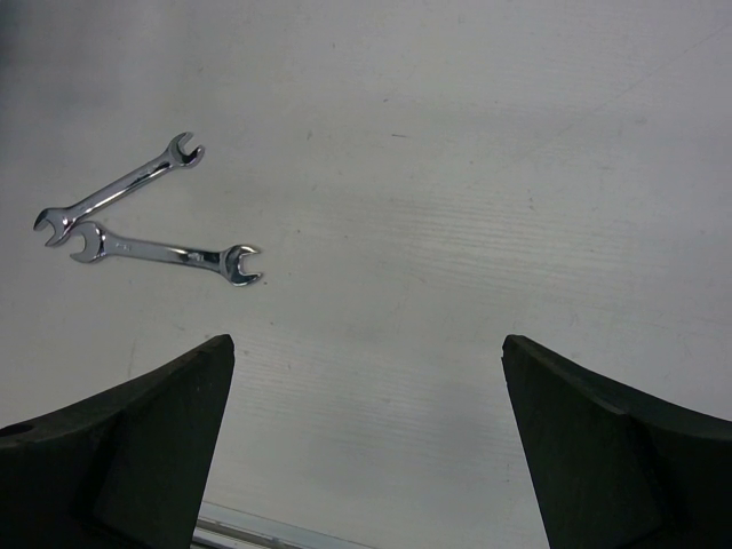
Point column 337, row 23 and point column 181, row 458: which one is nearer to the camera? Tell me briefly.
Point column 181, row 458, by the look of it.
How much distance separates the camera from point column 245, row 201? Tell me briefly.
The camera is 31.7 cm from point column 245, row 201.
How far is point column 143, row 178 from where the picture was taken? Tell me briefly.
That's 33.2 cm.
